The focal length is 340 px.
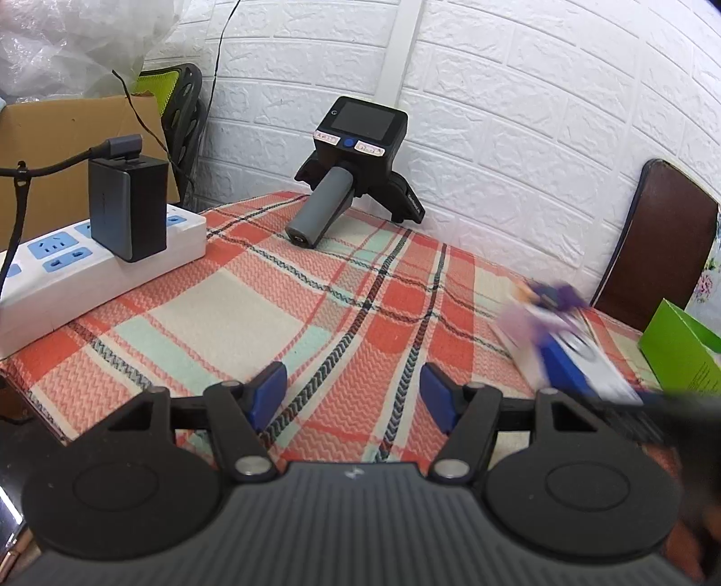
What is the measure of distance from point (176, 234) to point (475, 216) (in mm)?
372

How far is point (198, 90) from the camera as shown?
0.420m

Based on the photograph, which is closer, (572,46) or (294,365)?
(294,365)

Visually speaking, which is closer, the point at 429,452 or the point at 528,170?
the point at 429,452

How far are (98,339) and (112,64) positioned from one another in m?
0.400

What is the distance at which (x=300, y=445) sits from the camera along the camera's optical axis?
0.130m

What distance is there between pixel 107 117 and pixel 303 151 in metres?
0.289

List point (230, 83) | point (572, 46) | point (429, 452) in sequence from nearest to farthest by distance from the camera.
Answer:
point (429, 452), point (572, 46), point (230, 83)

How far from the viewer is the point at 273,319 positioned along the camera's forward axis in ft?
0.693

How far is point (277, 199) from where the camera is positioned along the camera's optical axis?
1.351ft

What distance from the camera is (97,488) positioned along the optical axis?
1.67 inches

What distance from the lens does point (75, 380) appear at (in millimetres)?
114

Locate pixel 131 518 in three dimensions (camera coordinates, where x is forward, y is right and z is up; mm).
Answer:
(39, -38, -39)

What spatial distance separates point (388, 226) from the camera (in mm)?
412

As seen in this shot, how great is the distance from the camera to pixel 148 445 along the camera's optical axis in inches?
2.33

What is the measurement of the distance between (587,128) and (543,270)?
0.704 feet

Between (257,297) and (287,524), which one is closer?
(287,524)

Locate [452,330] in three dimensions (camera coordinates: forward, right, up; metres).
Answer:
(0.234, 0.072, -0.028)

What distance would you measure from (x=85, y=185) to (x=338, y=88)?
0.356 meters

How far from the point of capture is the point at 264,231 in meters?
0.307

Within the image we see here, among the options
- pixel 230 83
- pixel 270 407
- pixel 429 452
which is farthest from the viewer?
pixel 230 83

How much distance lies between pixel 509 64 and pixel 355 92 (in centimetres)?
21.9

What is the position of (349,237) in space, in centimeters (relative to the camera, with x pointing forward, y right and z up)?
(34.7, -0.3, 5.5)
